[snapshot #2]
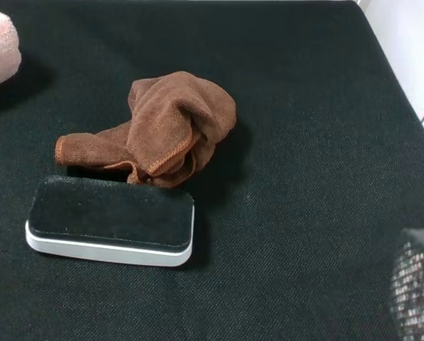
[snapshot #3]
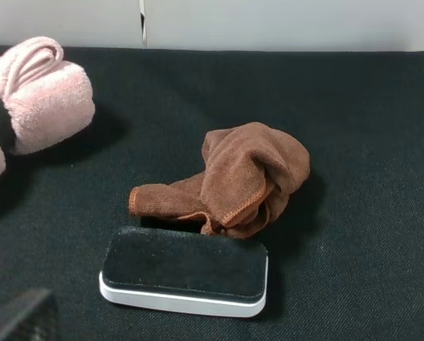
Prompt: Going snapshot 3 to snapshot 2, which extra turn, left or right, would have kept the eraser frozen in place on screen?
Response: left

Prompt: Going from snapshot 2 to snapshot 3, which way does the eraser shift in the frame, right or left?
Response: right

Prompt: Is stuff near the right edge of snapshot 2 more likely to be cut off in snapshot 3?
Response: yes

